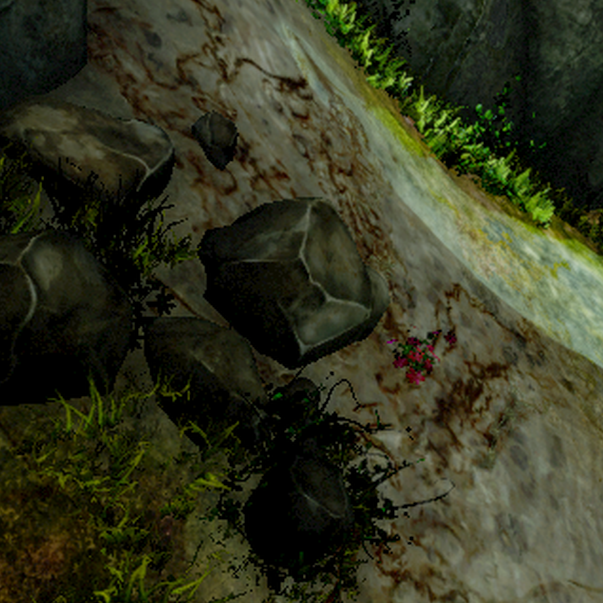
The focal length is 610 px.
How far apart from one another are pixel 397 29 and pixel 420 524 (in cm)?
711

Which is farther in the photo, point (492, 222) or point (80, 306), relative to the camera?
point (492, 222)

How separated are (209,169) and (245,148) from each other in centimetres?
46

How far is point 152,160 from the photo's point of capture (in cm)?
410

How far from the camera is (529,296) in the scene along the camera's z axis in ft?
22.1

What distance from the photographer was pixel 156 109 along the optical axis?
455 centimetres

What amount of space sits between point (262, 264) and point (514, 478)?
269 cm

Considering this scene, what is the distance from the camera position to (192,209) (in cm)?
429

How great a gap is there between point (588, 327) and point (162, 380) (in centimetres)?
567

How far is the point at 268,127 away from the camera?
203 inches

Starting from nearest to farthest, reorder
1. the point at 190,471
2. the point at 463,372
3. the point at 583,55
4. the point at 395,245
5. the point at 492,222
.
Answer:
the point at 190,471 → the point at 463,372 → the point at 395,245 → the point at 492,222 → the point at 583,55

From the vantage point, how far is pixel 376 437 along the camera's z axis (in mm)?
4122

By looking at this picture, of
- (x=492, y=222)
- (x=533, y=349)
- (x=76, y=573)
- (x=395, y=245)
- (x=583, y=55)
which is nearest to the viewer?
(x=76, y=573)

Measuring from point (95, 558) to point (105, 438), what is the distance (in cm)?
57

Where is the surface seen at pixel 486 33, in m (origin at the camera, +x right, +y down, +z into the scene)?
(2.71, -3.81, 8.90)

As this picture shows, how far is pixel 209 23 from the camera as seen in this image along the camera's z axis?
208 inches

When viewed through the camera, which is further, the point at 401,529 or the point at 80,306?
the point at 401,529

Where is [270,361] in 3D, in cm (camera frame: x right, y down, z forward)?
(-18, 41, 402)

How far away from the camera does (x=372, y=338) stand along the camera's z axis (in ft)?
15.2

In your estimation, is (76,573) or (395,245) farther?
(395,245)

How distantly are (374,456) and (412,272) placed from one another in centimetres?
199

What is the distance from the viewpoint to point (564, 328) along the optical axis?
6719mm

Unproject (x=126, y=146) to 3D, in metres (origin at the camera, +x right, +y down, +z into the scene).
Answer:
(-1.04, -0.92, 4.10)
